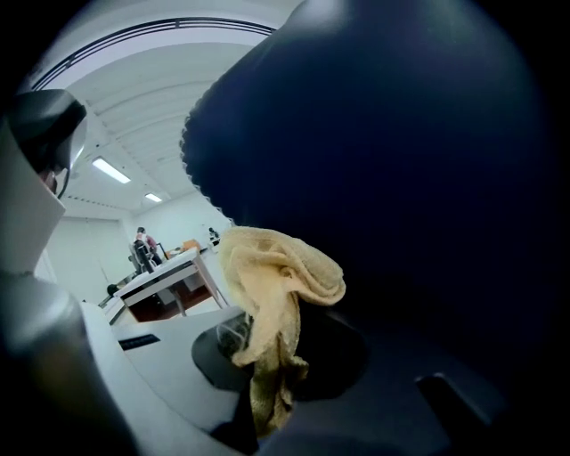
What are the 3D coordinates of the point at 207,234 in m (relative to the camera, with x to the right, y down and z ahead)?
(-3.111, 0.172, 4.935)

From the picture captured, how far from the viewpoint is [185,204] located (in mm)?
4510

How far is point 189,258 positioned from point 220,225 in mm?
4978

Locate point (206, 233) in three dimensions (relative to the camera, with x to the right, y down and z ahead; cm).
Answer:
(-317.3, 13.6, 490.2)

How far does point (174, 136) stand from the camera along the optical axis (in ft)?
5.855

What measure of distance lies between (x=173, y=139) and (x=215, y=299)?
9.869 feet

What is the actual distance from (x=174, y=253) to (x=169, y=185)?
2342 millimetres

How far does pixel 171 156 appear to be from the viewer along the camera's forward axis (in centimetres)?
226.9

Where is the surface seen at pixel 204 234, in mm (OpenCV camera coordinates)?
(-3234, 171, 4865)

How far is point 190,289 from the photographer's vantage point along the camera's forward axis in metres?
0.966

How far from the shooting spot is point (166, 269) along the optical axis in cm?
60.6

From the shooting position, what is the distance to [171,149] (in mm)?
2059

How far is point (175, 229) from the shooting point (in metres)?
4.273

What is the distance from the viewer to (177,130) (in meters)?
1.693

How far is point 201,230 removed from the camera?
4813 millimetres
